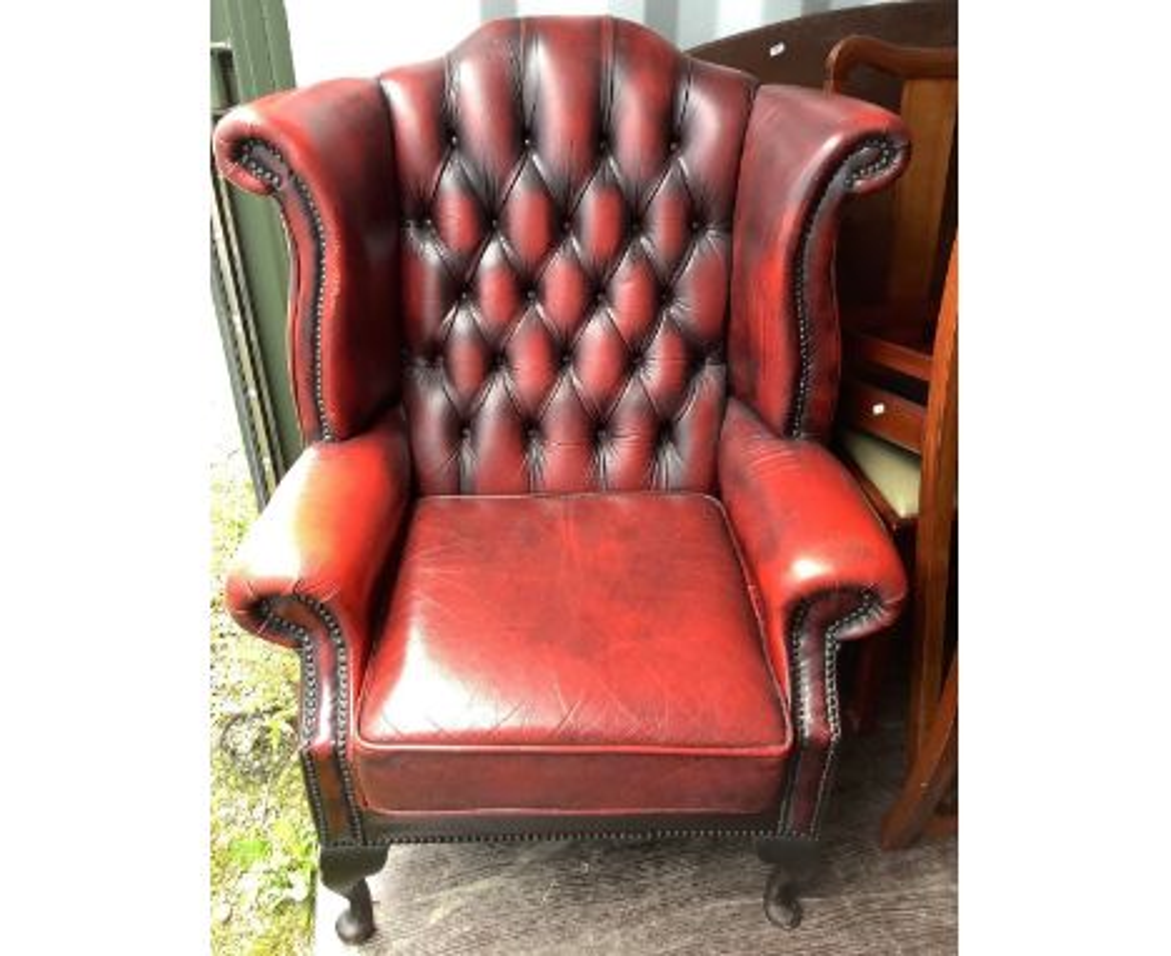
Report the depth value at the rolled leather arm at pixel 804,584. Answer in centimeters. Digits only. 124.5
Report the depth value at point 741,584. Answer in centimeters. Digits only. 142.0
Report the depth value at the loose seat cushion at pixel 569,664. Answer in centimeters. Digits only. 127.5
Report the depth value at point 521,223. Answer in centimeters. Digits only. 156.7
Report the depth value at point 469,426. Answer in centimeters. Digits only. 164.0
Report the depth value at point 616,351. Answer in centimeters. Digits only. 161.7
